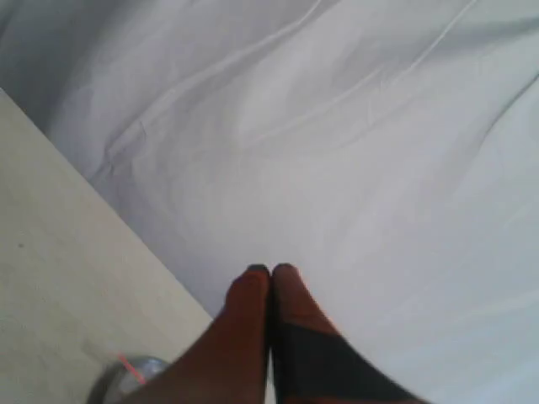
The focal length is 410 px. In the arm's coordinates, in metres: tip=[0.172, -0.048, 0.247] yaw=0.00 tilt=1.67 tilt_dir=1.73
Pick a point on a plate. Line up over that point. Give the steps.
Plate: at (143, 367)
Spot straight below the gripper: left of the picture
Error right in the picture ≈ 0.135 m
Error up in the picture ≈ 0.340 m
Picture right, in the arm's axes = (cos(yaw), sin(yaw)) = (cos(0.00), sin(0.00)) = (1.000, 0.000)
Picture up, in the arm's axes = (-sin(yaw), cos(yaw)) = (0.000, 1.000)
Move = error right × picture right + error up × picture up = 0.135 × (1.000, 0.000) + 0.340 × (0.000, 1.000) = (0.135, 0.340) m
Target = tip + move = (0.172, -0.048) + (0.135, 0.340) = (0.307, 0.292) m
Length of the move = √(0.135² + 0.340²) = 0.366 m
Already lined up (within 0.02 m)? 0.366 ≥ 0.02, so no
